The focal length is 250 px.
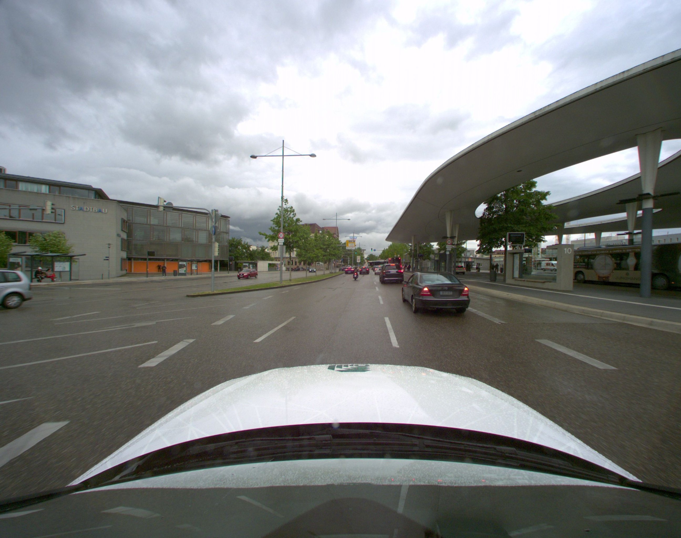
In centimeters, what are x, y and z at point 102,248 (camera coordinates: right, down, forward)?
(-3548, -279, 3717)

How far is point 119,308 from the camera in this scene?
1056 centimetres

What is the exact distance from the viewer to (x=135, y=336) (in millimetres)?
5996

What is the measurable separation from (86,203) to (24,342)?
44.2 m

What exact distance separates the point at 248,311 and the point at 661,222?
155 feet

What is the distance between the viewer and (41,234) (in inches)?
1103

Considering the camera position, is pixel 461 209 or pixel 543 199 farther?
pixel 461 209

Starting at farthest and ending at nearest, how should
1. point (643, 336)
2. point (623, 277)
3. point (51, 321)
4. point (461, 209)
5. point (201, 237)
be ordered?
point (201, 237) → point (461, 209) → point (623, 277) → point (51, 321) → point (643, 336)

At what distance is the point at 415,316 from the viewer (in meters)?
8.09

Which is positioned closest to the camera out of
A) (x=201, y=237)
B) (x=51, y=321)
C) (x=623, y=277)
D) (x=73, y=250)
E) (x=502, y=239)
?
(x=51, y=321)

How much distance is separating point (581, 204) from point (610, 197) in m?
2.56

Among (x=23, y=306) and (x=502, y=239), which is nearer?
(x=23, y=306)

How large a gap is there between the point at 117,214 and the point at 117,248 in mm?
5098

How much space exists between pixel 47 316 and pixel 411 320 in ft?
39.3

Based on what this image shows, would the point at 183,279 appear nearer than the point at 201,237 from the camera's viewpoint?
Yes

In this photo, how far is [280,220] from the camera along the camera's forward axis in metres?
25.7

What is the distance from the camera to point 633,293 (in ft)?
41.2

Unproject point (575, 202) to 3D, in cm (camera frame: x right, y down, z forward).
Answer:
(2213, -613, 2452)

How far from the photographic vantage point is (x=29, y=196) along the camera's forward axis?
33.3 meters

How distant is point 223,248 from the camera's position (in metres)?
61.0

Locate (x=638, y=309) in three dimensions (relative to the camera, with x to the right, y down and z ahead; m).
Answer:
(8.79, 1.25, 7.65)

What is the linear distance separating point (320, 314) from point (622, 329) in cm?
794

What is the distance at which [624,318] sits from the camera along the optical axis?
6786 millimetres
